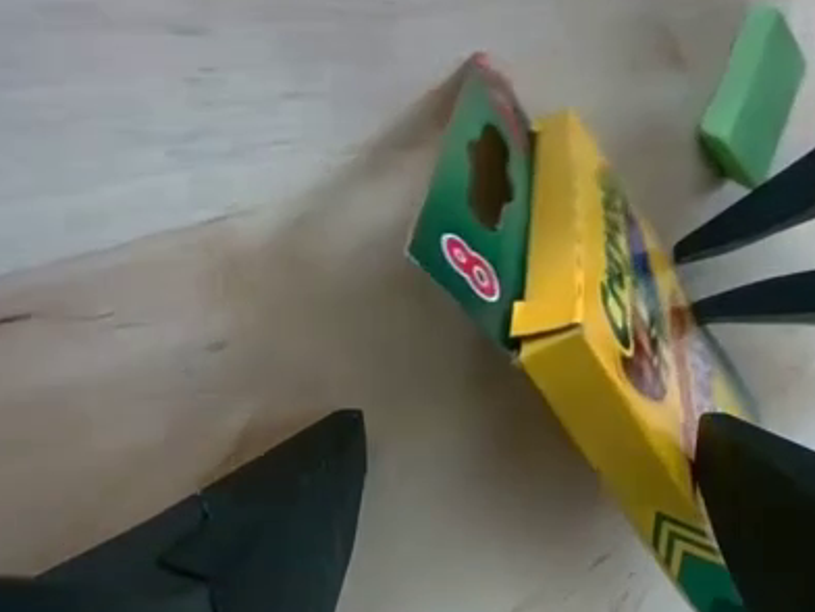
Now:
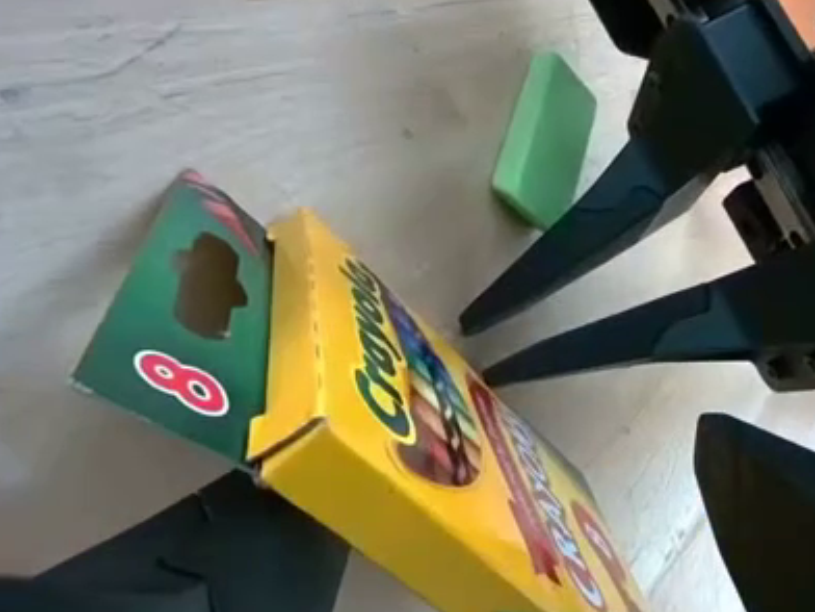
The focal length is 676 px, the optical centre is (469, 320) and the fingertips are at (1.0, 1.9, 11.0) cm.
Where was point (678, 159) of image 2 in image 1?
out of view
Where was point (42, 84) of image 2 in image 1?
out of view
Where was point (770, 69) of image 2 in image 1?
out of view
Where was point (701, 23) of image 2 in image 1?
out of view
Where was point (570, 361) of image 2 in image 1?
[790, 303]
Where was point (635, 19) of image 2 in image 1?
out of view
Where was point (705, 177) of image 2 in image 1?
out of view
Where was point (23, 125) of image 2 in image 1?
[344, 1]
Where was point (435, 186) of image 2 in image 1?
[643, 126]
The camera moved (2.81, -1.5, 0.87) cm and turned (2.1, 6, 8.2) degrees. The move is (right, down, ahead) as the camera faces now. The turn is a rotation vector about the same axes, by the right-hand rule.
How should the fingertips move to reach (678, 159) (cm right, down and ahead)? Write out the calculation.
In image 1: out of view, so can't triangulate
Depth ≈ 14.1 cm
Right of the camera = (x − centre x) × depth ÷ focal length = (678 − 469) × 14.1 ÷ 676 = 4.4 cm
Down from the camera = (y − centre y) × depth ÷ focal length = (159 − 320) × 14.1 ÷ 676 = -3.4 cm
Offset = (right, down, depth) − fingertips = (4.4, -3.4, 14.1) − (1.0, 1.9, 11.0) = (3.4, -5.3, 3.1) cm
Between the fingers? no
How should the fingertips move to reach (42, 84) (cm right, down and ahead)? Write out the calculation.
In image 1: out of view, so can't triangulate
Depth ≈ 10.3 cm
Right of the camera = (x − centre x) × depth ÷ focal length = (42 − 469) × 10.3 ÷ 676 = -6.5 cm
Down from the camera = (y − centre y) × depth ÷ focal length = (84 − 320) × 10.3 ÷ 676 = -3.6 cm
Offset = (right, down, depth) − fingertips = (-6.5, -3.6, 10.3) − (1.0, 1.9, 11.0) = (-7.5, -5.5, -0.7) cm
Between the fingers? no
